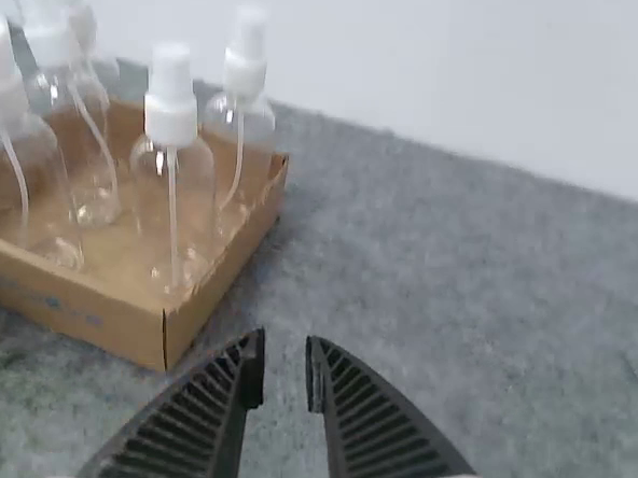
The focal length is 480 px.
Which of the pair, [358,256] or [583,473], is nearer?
[583,473]

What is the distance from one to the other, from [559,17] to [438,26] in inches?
4.55

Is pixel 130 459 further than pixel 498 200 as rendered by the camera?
No

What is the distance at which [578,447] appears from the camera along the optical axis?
1.048 feet

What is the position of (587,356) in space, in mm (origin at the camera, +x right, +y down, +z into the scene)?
(210, 92, 380)

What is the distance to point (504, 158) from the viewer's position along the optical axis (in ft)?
1.89

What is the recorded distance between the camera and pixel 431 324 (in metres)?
0.38

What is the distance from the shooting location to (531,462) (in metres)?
0.31

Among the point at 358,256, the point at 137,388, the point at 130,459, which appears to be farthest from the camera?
the point at 358,256

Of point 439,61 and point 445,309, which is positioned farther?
point 439,61

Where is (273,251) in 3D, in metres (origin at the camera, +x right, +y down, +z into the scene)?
(-0.039, 0.011, 0.414)

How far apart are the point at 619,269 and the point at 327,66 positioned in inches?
14.78

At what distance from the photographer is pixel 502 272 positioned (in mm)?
431

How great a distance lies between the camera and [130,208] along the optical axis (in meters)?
0.43

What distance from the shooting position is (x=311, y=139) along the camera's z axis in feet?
1.78

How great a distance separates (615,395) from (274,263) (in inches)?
10.93

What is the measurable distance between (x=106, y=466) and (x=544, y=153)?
58.1 centimetres

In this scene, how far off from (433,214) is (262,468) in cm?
28.6

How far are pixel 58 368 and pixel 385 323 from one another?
0.22 metres

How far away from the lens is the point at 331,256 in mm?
411

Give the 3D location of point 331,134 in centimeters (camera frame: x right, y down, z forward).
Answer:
(1.4, -11.9, 55.2)

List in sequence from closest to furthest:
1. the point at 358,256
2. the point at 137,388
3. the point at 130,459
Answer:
the point at 130,459
the point at 137,388
the point at 358,256

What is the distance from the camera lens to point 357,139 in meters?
0.55
